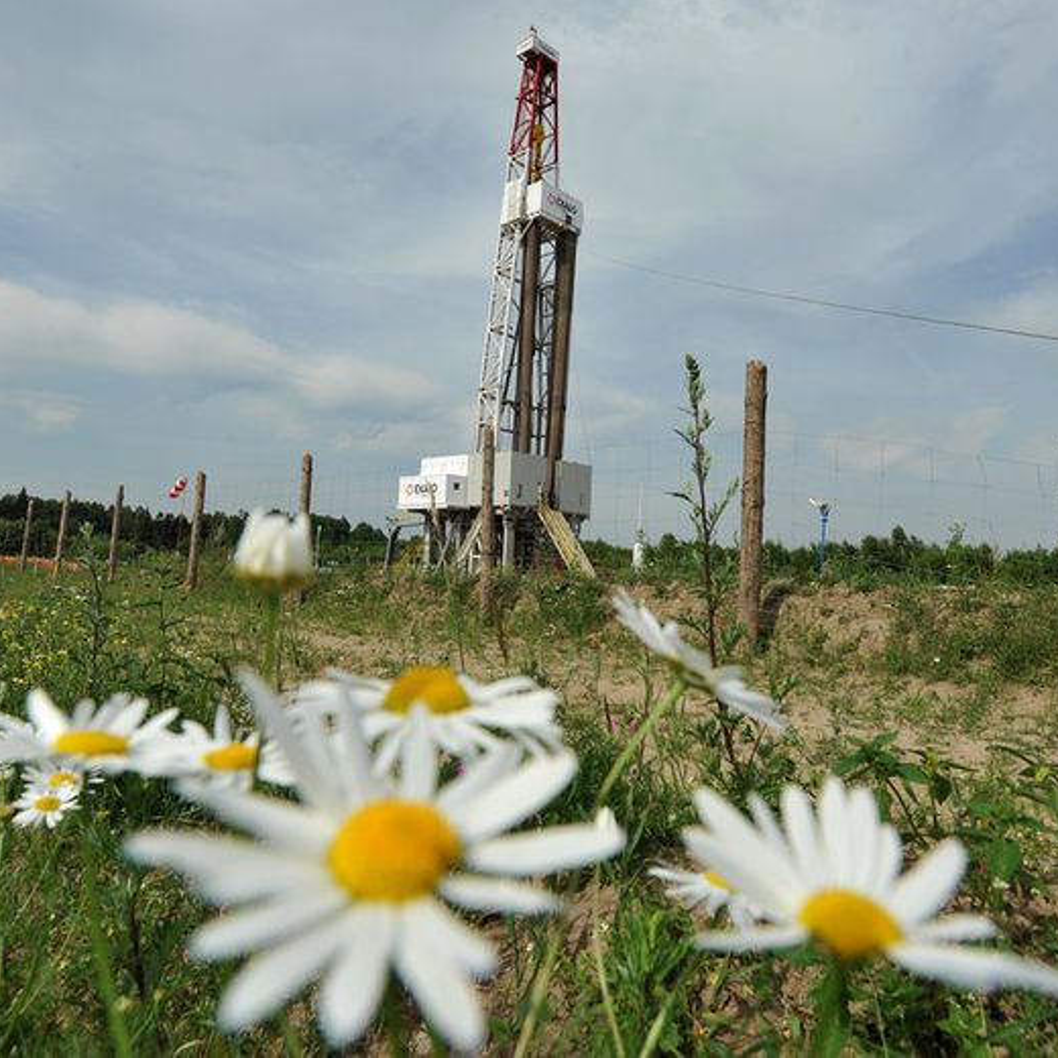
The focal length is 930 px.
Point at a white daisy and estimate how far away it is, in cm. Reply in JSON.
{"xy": [855, 892], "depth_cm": 10.5}
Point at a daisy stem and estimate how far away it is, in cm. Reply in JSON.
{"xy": [637, 741], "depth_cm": 11.8}
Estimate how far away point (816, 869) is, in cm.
10.8
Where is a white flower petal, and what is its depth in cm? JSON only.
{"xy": [989, 971], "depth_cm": 8.3}
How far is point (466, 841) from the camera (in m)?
0.094
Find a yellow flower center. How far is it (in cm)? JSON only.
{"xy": [393, 851], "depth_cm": 8.9}
